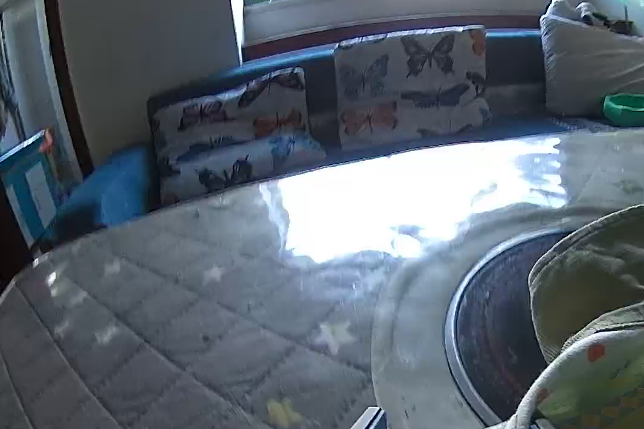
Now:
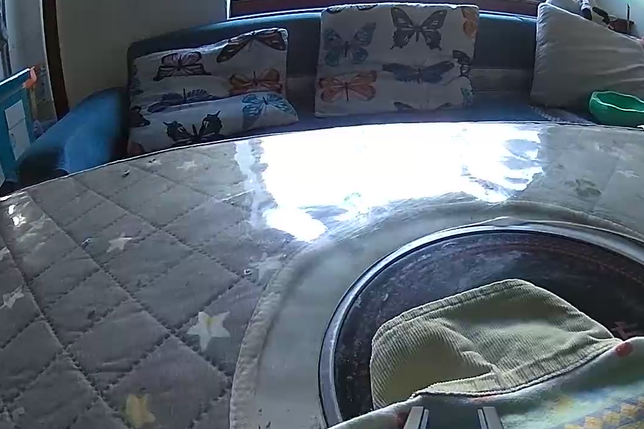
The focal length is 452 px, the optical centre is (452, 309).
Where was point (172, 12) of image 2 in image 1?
[186, 63]
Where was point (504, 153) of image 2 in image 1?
[546, 164]
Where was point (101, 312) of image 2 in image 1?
[215, 335]
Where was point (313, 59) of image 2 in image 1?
[332, 95]
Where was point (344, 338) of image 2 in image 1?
[461, 331]
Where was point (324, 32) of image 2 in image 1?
[339, 68]
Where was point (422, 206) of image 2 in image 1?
[497, 217]
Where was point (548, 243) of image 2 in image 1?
hidden
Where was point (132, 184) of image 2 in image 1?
[208, 222]
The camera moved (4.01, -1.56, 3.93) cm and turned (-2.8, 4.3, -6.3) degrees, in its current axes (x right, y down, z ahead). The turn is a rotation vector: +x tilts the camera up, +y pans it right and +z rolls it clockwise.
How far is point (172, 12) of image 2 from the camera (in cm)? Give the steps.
Same point in image 1: (186, 63)
Lens distortion: too large to triangulate
Estimated depth ≈ 123.1 cm
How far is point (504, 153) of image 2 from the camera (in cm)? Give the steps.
Same point in image 1: (546, 164)
Lens distortion: too large to triangulate
Estimated depth ≈ 42.7 cm
